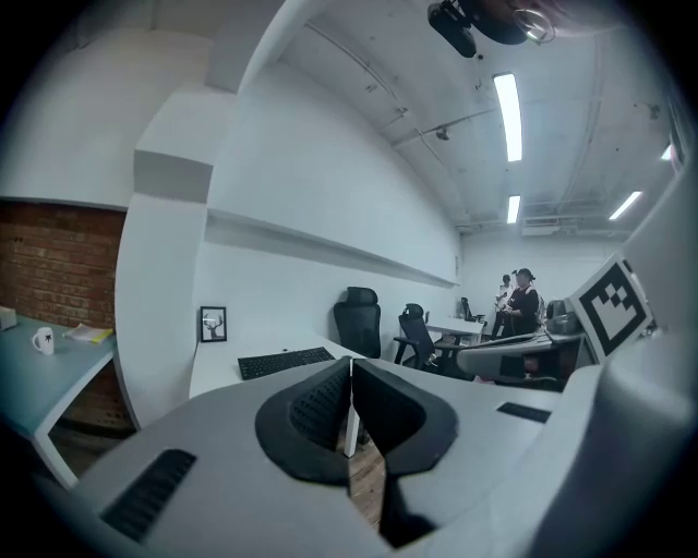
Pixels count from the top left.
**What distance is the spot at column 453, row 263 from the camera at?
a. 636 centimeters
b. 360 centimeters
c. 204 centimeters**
b

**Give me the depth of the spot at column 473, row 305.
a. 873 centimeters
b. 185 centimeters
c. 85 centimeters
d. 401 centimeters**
d

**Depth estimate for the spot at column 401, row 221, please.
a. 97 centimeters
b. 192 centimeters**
b

